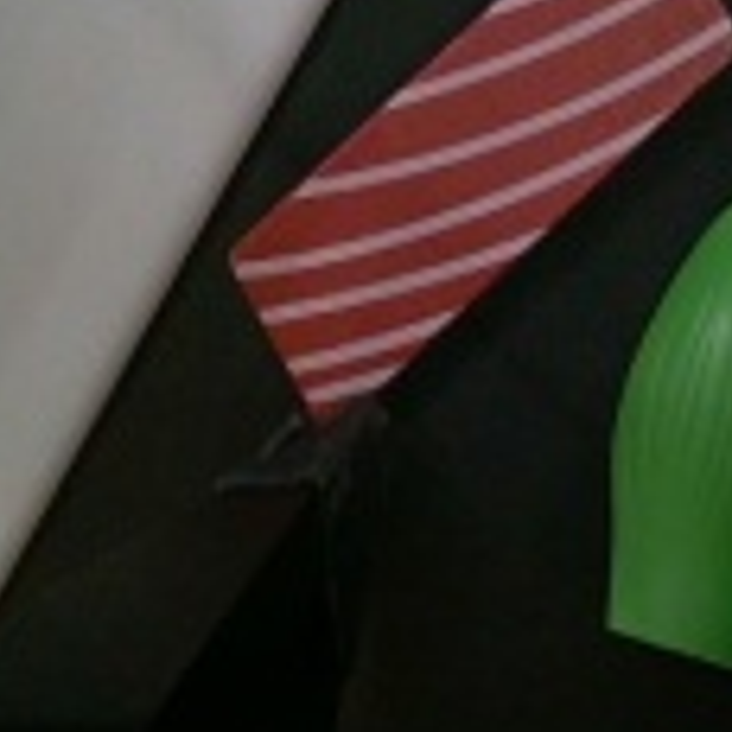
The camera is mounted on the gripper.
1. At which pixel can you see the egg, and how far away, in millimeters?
I can't see the egg here.
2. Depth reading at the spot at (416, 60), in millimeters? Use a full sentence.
In this image, the depth of the spot at (416, 60) is roughly 156 mm.
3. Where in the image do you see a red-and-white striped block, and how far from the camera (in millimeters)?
(486, 136), 151 mm
